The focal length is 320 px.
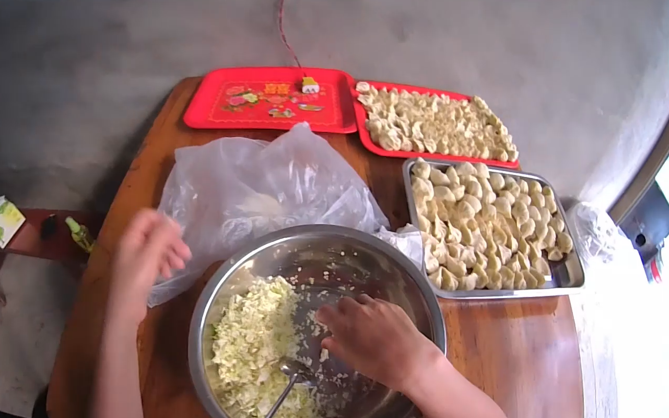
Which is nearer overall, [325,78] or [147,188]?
[147,188]

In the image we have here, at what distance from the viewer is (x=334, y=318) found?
31.4cm

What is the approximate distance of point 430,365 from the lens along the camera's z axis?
0.249m

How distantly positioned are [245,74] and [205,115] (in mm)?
185

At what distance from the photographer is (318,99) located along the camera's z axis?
0.721 meters

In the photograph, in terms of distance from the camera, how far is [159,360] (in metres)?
0.343

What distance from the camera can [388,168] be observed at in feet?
1.970

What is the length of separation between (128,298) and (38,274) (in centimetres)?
150.8

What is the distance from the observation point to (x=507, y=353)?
396 millimetres

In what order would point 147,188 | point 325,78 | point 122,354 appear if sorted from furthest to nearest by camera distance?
point 325,78
point 147,188
point 122,354

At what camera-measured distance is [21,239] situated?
600mm

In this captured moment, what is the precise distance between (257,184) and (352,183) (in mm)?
151

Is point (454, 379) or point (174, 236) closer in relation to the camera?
point (454, 379)

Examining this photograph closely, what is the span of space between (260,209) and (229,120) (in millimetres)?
291

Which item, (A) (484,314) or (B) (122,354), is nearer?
(B) (122,354)

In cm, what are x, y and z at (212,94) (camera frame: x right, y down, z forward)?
(-27.6, -27.3, 68.2)

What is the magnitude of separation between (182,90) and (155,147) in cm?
20.3

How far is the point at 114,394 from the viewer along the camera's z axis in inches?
8.94

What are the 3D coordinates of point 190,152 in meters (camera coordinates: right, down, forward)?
(-0.232, -0.095, 0.483)

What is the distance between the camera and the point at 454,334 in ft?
1.348

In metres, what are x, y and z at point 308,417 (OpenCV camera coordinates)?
(-0.019, 0.240, 0.315)

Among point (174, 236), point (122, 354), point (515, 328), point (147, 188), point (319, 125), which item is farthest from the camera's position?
point (319, 125)

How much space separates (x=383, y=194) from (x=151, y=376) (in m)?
0.464
